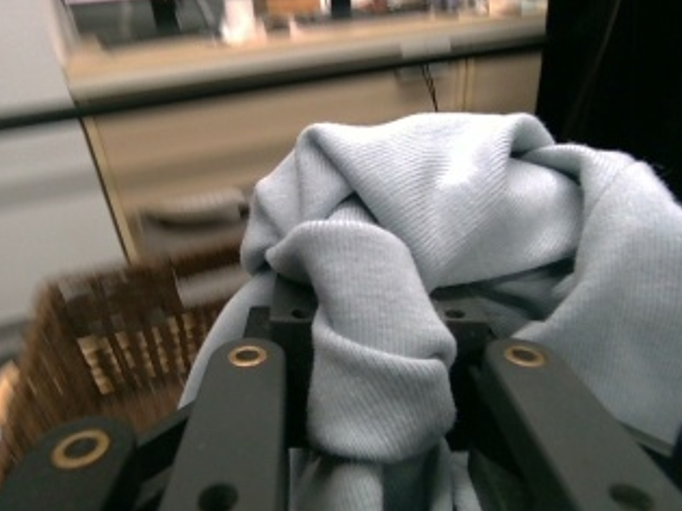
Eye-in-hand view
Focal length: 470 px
The z-distance from the camera to the point at [241, 48] is 1.13 m.
Of the point at [405, 263] and the point at [40, 230], the more distant from the viewpoint is the point at [40, 230].
The camera sees the point at [87, 159] at a depth of 1.17 m.
Given the point at [529, 130] and the point at [395, 250], the farther one from the lens is the point at [529, 130].
The real-world distance between the point at [421, 479] and the point at [87, 159] is approximately 1.32 m.
